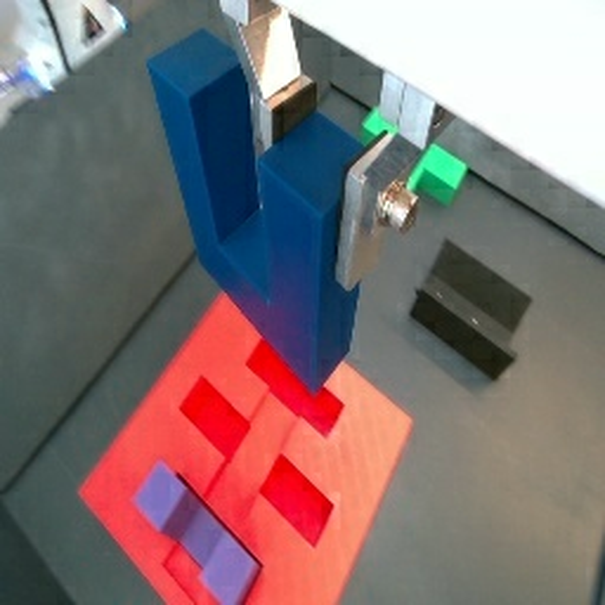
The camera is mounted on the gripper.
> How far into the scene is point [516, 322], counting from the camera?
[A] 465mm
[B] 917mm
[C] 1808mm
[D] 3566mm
A
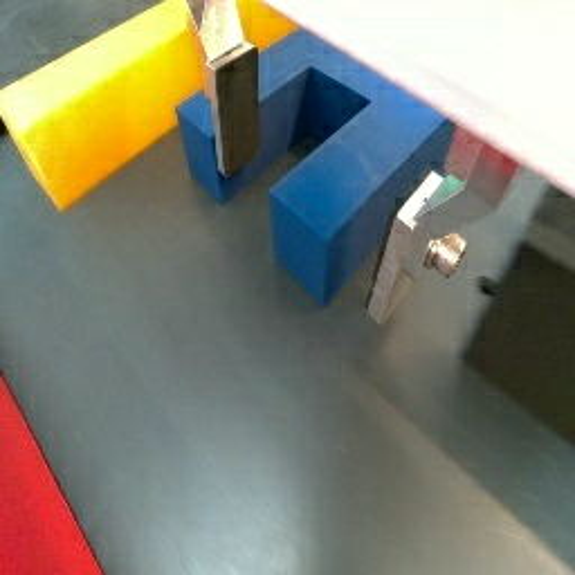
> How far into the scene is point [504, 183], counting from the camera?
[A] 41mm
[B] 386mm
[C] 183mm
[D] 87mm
D
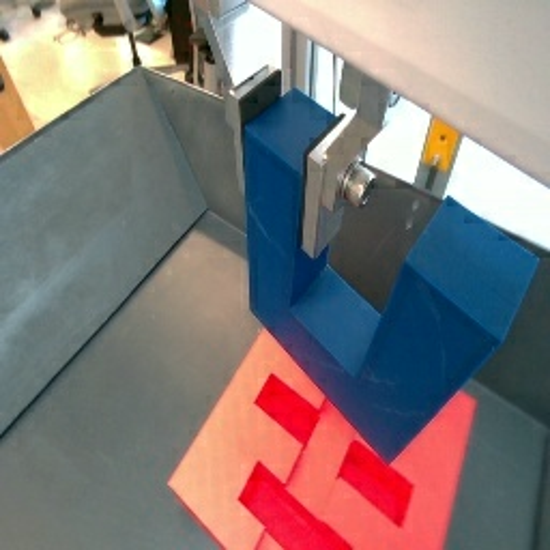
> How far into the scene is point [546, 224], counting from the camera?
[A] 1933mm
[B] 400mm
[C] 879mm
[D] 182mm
B
